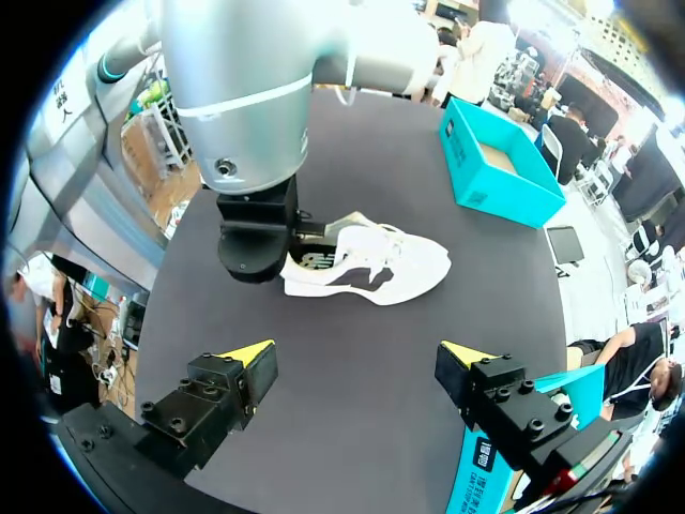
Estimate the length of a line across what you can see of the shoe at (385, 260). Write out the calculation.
True size ≈ 25.4 cm
Opposite edges: (297, 251), (450, 267)
Apparent size = √((450 - 297)² + (267 - 251)²) = 154 px
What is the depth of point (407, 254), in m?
0.325
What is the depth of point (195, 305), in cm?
32.9
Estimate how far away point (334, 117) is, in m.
0.613
